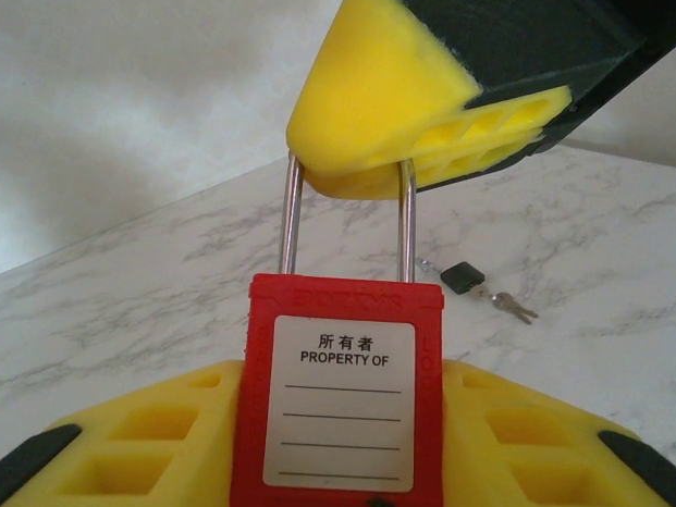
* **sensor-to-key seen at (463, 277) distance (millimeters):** 408
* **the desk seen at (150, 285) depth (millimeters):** 477
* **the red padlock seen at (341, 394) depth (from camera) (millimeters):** 77
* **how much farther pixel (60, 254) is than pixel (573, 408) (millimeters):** 491
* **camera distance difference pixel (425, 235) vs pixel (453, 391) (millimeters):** 418
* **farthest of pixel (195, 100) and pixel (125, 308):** pixel (195, 100)
